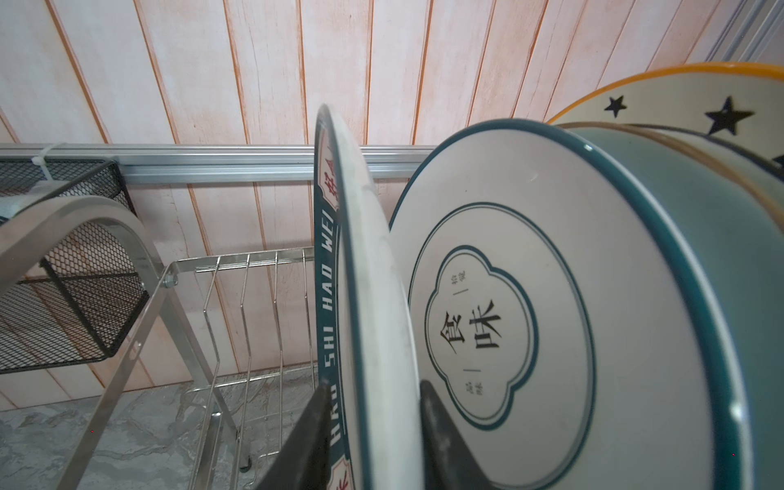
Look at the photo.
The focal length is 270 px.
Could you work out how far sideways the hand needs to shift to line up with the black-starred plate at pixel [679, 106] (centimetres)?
About 14.8 cm right.
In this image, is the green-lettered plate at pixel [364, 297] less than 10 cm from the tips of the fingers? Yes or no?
yes
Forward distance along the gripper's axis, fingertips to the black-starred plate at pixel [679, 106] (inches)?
That'd be 3.4 in.
